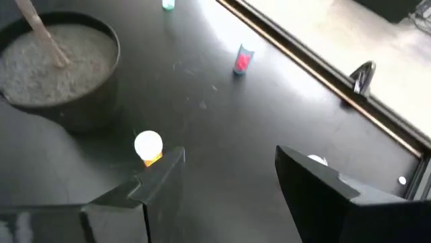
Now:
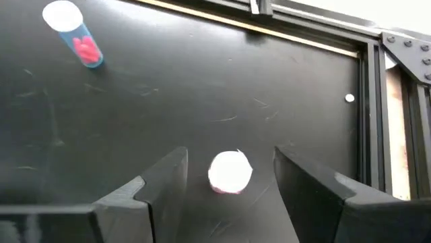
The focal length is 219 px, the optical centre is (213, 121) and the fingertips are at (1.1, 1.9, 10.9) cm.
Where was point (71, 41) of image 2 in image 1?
[239, 52]
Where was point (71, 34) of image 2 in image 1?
[246, 51]
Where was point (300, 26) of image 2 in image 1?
[385, 116]
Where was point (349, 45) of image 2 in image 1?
[417, 146]
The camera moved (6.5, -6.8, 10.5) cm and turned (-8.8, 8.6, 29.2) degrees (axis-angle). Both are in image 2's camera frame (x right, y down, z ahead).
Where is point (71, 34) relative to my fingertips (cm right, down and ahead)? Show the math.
Match in image 1: (246, 51)
Lens distortion: small
With the camera's turn undone = (246, 51) rotated by (8.8, -8.6, -29.2) degrees = (166, 14)
Shift in x = 166 − 71 = 95 px
Pixels from centre = 166 − 213 = -47 px
Depth = (focal length × move right − pixels from centre × move ahead) / shift = (219 × 6.5 − (-47) × 10.5) / 95 = (1423.5 − (-493.5)) / 95 = 1917 / 95 = 20.2 cm
Right of the camera ≈ -13.3 cm
Down from the camera ≈ -8.1 cm
From the fingertips = (right, down, depth) − fingertips = (-13.3, -8.1, 20.2) − (1.1, 1.9, 10.9) = (-14.4, -10.0, 9.3) cm
Between the fingers? no
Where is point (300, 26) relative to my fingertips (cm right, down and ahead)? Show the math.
Match in image 1: (385, 116)
Lens distortion: small, but there's too little parallax to triangulate reliably
Depth ≈ 26.8 cm
Right of the camera = (x − centre x) × depth / focal length = (300 − 213) × 26.8 / 219 = 10.6 cm
Down from the camera = (y − centre y) × depth / focal length = (26 − 121) × 26.8 / 219 = -11.6 cm
From the fingertips = (right, down, depth) − fingertips = (10.6, -11.6, 26.8) − (1.1, 1.9, 10.9) = (9.5, -13.5, 15.9) cm
Between the fingers? no
